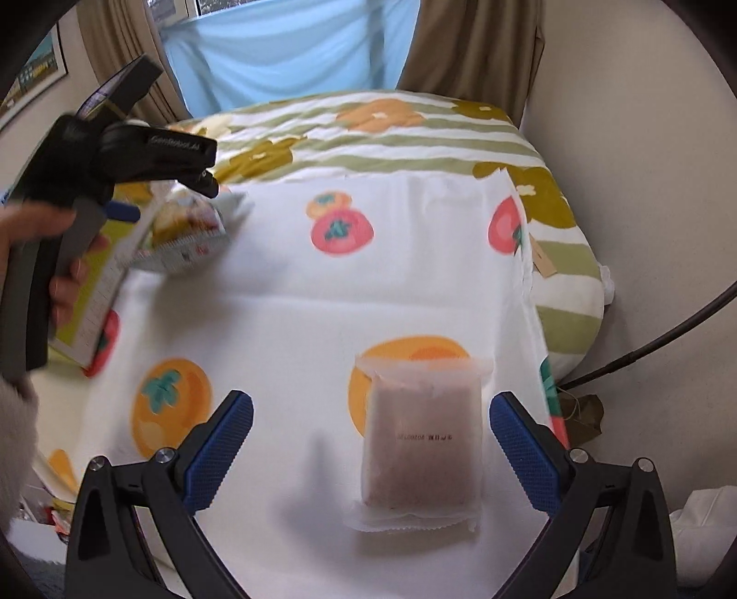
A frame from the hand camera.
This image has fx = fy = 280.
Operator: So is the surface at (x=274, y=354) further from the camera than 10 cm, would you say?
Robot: Yes.
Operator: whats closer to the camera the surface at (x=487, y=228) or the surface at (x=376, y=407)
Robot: surface at (x=376, y=407)
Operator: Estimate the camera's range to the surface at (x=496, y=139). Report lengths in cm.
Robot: 66.5
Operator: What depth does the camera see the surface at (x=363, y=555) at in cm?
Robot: 12.5
